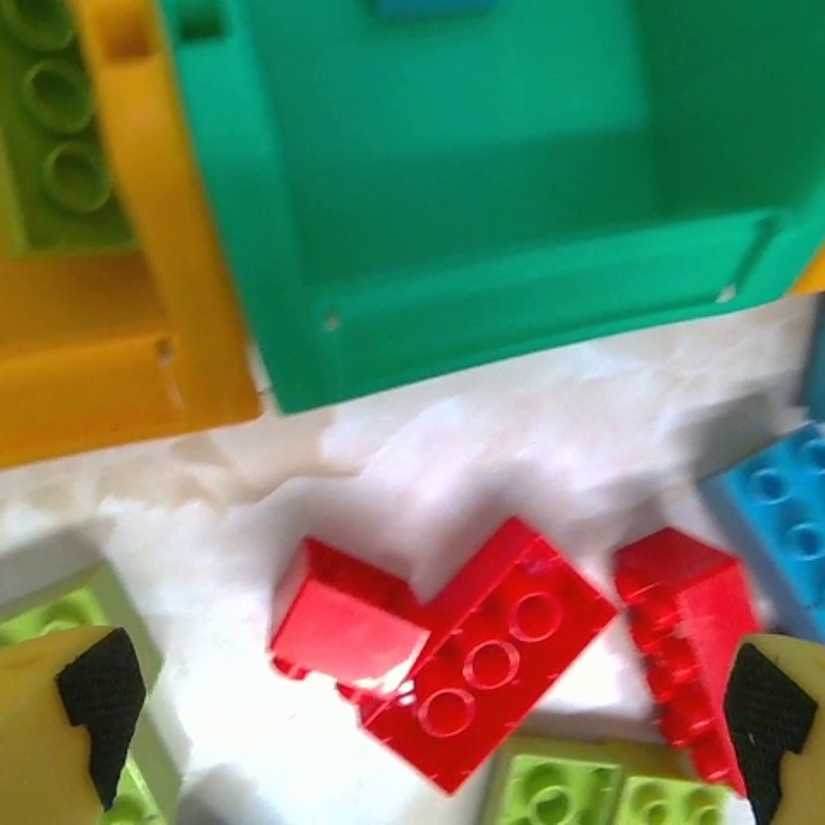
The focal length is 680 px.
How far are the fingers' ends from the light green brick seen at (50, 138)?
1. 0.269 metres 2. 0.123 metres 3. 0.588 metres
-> 2
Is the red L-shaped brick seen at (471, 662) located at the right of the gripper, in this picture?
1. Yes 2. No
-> 1
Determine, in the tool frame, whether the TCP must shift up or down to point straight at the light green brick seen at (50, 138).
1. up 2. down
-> 1
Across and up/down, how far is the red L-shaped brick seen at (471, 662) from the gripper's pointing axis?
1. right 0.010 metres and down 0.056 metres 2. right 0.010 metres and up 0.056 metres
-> 1
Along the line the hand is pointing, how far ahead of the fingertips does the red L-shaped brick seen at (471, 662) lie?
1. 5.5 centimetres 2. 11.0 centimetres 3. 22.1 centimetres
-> 1
